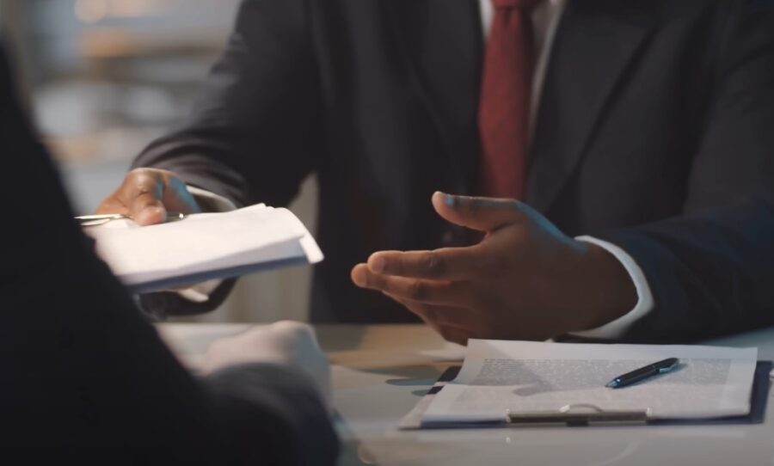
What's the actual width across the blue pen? 0.01 meters
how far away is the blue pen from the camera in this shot 1.27 meters
